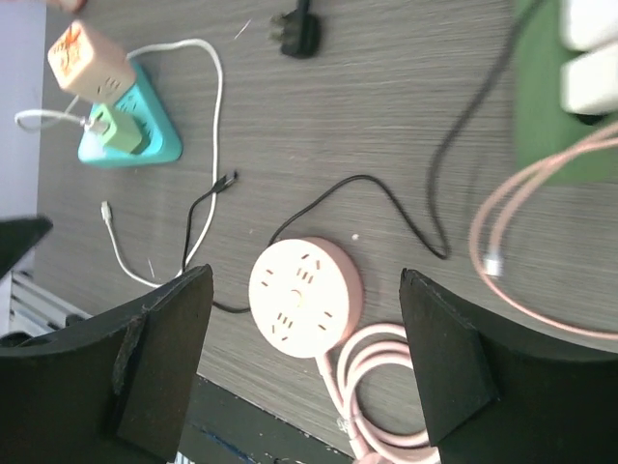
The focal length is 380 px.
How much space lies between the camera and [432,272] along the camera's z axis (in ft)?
0.938

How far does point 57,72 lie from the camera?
38.9 cm

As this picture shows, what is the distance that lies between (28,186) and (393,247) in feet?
2.218

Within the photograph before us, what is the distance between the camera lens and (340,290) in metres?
0.296

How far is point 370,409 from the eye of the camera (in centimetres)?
31.7

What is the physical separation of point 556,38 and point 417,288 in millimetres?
170

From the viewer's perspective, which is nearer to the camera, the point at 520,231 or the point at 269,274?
the point at 520,231

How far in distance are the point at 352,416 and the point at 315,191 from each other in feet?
0.632

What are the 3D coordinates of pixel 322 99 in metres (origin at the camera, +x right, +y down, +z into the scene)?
(0.010, -0.116, 0.332)

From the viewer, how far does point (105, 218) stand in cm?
50.4

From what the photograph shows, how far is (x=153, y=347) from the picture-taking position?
96 mm

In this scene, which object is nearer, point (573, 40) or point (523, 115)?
point (573, 40)

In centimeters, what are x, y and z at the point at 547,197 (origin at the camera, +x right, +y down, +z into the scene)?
(15.5, -2.2, 24.4)

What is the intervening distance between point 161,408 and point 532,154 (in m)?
0.218

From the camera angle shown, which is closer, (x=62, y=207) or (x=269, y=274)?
(x=269, y=274)

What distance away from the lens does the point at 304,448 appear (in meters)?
0.352

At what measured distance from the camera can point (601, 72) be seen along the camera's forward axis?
177mm

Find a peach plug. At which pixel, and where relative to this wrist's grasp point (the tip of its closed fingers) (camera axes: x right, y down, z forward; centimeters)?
(88, 53), offset (-21.9, -19.5, 22.4)
